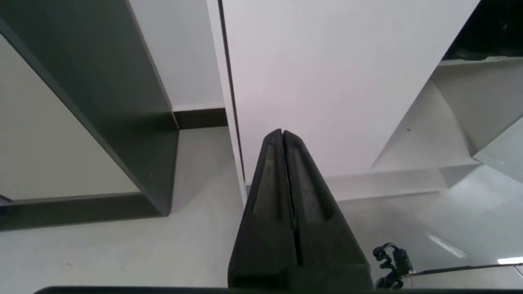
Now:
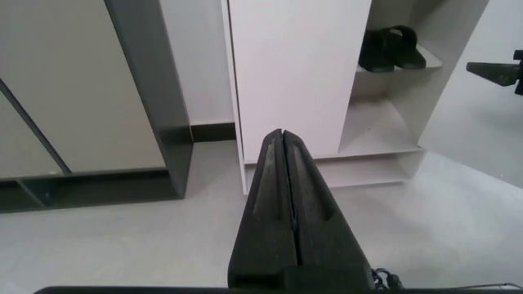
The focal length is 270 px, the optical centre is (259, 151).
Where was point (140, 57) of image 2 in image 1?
[70, 53]
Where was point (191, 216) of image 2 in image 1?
[180, 237]
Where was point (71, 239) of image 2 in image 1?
[31, 271]
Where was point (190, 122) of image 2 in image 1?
[173, 108]
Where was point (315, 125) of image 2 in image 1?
[346, 142]
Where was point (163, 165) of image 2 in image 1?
[136, 188]
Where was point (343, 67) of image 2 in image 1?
[408, 72]
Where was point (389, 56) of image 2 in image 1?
[471, 43]
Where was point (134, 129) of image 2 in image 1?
[84, 156]
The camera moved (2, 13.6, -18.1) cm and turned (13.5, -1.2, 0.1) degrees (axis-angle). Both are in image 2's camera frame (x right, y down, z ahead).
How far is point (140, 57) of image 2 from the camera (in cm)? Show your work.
Same point in image 1: (70, 53)
Lens distortion: small
Corrected for the turn = (70, 53) rotated by (-13.5, 1.2, -0.1) degrees = (88, 122)
Shift in y = 122 − 57 = 65 px
Pixels from centre = 122 − 151 = -29 px
Depth = (focal length × move down − pixels from centre × move ahead) / shift = (270 × 13.6 − (-29) × (-18.1)) / 65 = (3672 − 524.9) / 65 = 3147.1 / 65 = 48.4 cm
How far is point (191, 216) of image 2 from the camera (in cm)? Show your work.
Same point in image 1: (180, 237)
Lens distortion: small
Corrected for the turn = (180, 237) rotated by (-13.5, 1.2, -0.1) degrees = (178, 314)
Shift in y = 314 − 216 = 98 px
Pixels from centre = 314 − 151 = 163 px
Depth = (focal length × move down − pixels from centre × move ahead) / shift = (270 × 13.6 − 163 × (-18.1)) / 98 = (3672 − (-2950.3)) / 98 = 6622.3 / 98 = 67.6 cm
